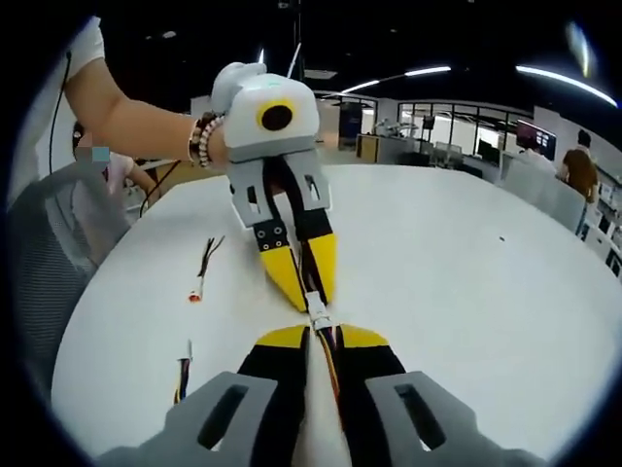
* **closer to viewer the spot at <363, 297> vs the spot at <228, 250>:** the spot at <363, 297>
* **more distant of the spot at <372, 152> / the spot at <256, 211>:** the spot at <372, 152>
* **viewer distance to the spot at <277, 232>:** 14 centimeters
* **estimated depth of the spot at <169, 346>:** 10 centimeters
